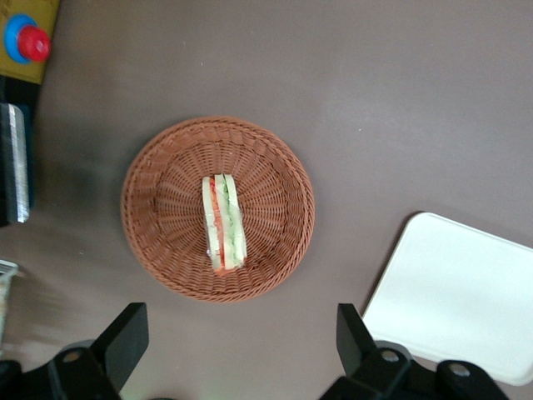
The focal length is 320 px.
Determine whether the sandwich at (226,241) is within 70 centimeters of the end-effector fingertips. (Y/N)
Y
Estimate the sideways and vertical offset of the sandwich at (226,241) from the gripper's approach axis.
left by 4.4 centimeters / down by 4.6 centimeters
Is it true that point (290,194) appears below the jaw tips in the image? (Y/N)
N
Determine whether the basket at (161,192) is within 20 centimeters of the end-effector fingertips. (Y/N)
N
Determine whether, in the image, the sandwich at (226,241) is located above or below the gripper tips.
above
